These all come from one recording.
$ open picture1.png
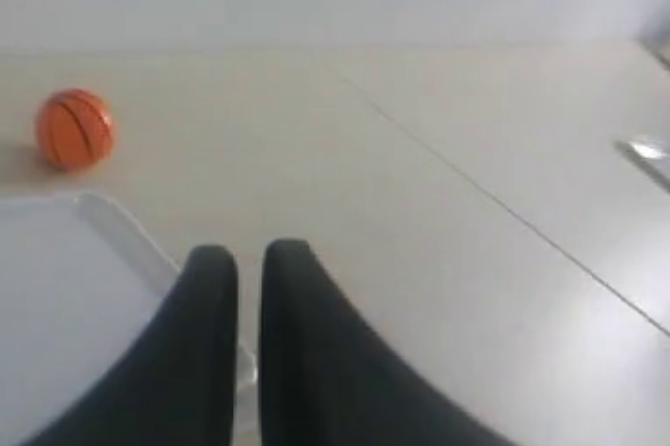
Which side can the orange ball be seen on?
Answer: left
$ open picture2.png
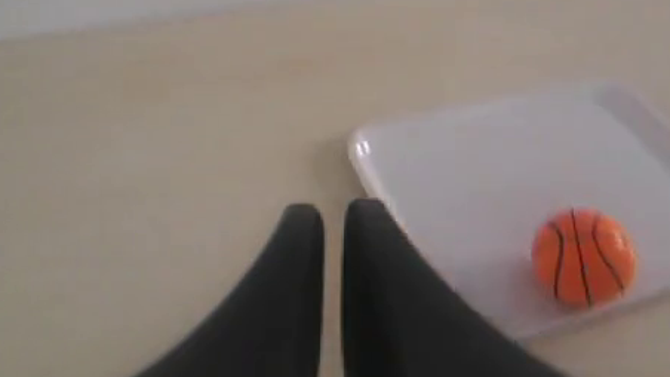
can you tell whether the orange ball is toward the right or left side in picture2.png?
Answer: right
